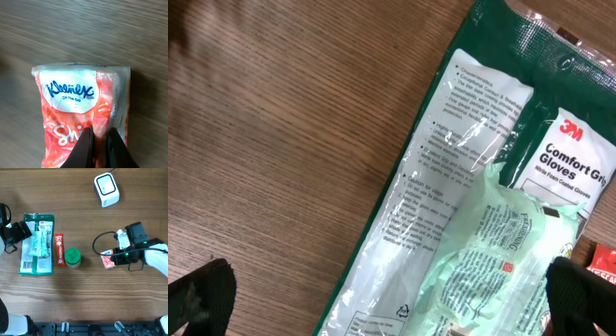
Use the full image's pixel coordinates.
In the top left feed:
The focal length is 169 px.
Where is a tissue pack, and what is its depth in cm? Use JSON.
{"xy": [84, 105], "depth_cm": 9.2}
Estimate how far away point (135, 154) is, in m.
0.110
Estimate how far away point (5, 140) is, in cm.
17.1
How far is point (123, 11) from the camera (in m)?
0.095
